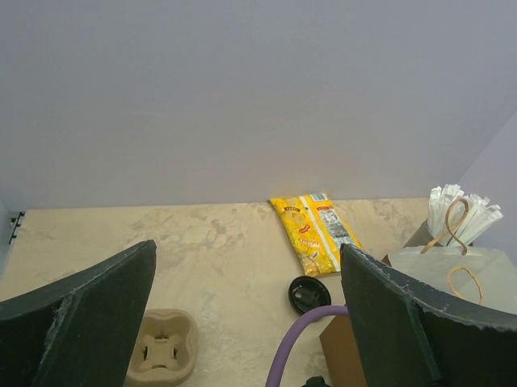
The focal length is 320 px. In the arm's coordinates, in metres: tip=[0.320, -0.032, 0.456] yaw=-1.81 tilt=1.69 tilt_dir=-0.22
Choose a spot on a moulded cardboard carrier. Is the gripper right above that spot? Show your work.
Moulded cardboard carrier: pixel (161, 347)
Going straight down, the gripper lands: below the image
Error right in the image ≈ -0.070 m
Error up in the image ≈ 0.116 m
Image right, in the arm's axes = (cos(yaw), sin(yaw)) = (cos(-1.81), sin(-1.81)) = (-0.237, -0.972)
Image up, in the arm's axes = (-sin(yaw), cos(yaw)) = (0.972, -0.237)
Move = error right · image right + error up · image up = -0.070 · (-0.237, -0.972) + 0.116 · (0.972, -0.237) = (0.129, 0.041) m
Target = tip + move = (0.320, -0.032) + (0.129, 0.041) = (0.449, 0.009) m
Distance to move = √(0.129² + 0.041²) = 0.135 m
Lined up (within 0.02 m)? 0.135 ≥ 0.02, so no
